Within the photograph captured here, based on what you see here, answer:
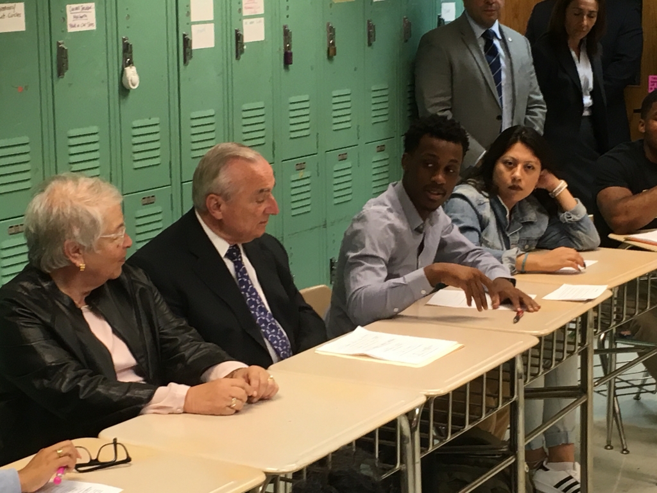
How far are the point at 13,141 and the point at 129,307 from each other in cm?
131

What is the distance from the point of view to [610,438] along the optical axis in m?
4.09

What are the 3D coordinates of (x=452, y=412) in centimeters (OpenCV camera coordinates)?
(35, 47, 287)

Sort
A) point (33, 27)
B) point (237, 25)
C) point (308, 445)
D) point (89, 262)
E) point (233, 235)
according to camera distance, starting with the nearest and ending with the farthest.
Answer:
1. point (308, 445)
2. point (89, 262)
3. point (233, 235)
4. point (33, 27)
5. point (237, 25)

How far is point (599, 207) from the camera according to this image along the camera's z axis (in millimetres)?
4293

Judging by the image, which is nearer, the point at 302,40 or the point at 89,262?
the point at 89,262

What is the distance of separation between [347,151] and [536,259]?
1.94m

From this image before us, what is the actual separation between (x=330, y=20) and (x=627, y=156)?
1649mm

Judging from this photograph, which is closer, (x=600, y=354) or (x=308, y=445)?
(x=308, y=445)

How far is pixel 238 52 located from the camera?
4.54 m

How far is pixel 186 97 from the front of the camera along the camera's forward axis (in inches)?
169

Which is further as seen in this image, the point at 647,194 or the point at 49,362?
the point at 647,194

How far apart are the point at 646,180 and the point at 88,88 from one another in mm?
2350

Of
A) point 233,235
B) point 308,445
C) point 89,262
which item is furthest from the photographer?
point 233,235

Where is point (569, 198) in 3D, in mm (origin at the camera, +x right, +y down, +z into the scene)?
(937, -188, 3924)

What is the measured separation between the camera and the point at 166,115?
4227 millimetres

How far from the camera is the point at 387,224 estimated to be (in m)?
3.19

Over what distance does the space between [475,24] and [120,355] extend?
349 cm

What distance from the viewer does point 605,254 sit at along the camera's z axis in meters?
3.93

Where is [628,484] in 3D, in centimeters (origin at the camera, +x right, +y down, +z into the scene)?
(112, 89, 377)

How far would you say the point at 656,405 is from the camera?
458 cm

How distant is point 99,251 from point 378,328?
885mm

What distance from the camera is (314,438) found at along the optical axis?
2027 millimetres
